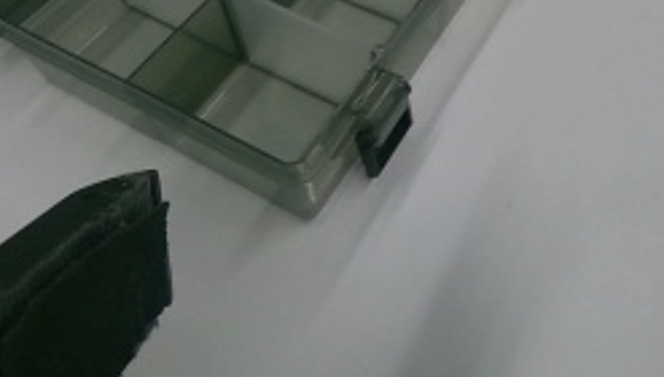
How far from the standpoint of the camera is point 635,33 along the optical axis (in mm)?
232

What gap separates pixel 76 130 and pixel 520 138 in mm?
168

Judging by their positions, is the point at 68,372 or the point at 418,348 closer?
the point at 68,372

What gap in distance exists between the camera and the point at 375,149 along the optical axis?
193mm

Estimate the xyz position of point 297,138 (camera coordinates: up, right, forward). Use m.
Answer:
(0.019, -0.012, 0.220)

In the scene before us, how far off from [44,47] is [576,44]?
0.199 metres

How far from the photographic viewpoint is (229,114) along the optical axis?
8.98 inches

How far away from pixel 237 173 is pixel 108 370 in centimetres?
13.6

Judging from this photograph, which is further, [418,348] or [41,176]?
[41,176]

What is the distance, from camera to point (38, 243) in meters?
0.067

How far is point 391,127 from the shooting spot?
19.4 cm

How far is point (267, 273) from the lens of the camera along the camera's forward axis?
0.656 feet

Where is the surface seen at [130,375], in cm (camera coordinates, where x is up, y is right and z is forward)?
(-5.7, -6.0, 19.0)

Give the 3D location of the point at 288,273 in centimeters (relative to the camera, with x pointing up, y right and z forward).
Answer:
(-2.8, -1.3, 19.9)

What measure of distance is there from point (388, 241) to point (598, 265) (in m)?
0.072

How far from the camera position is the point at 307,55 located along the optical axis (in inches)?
8.19

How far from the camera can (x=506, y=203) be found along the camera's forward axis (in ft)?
0.666

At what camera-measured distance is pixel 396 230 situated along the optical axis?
20.2 cm

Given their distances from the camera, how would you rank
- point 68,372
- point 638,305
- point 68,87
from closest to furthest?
1. point 68,372
2. point 638,305
3. point 68,87

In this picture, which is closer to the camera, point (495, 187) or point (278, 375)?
point (278, 375)

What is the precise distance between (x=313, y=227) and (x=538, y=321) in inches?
3.21

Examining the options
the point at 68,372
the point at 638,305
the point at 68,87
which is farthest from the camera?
the point at 68,87

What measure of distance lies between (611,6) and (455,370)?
0.562 ft
